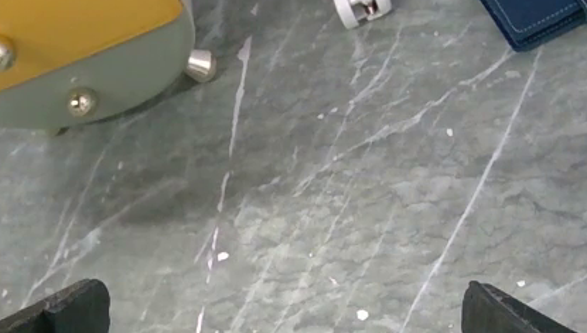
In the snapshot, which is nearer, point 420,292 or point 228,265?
point 420,292

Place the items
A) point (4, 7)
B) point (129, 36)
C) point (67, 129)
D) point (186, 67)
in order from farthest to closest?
point (67, 129)
point (186, 67)
point (129, 36)
point (4, 7)

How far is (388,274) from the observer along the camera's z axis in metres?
0.385

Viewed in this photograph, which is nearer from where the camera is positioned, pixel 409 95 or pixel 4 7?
pixel 4 7

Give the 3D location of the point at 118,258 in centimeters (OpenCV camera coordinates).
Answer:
(-13.5, 7.1, 47.2)

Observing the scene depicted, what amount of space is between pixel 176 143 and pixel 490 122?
238 mm

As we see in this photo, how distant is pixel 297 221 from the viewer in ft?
1.390

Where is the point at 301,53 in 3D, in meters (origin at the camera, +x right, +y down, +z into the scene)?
(0.007, -0.084, 0.472)

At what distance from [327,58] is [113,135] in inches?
7.50

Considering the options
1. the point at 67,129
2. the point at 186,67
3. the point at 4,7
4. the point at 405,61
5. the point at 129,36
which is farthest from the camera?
the point at 67,129

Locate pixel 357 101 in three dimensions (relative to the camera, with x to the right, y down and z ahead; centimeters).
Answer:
(4.5, -4.5, 43.9)

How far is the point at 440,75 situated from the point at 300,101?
0.335 feet

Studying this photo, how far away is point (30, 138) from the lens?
0.556m

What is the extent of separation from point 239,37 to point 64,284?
240mm

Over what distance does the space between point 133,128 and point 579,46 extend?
337 mm

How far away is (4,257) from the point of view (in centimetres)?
51.9

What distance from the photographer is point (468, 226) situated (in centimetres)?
37.7

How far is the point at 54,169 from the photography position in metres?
0.531

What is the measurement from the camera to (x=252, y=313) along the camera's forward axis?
0.412 m

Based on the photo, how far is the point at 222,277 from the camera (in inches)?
16.97

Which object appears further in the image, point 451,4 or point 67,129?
point 67,129

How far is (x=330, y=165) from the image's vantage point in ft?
1.407

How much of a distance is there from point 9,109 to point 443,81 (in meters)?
0.319
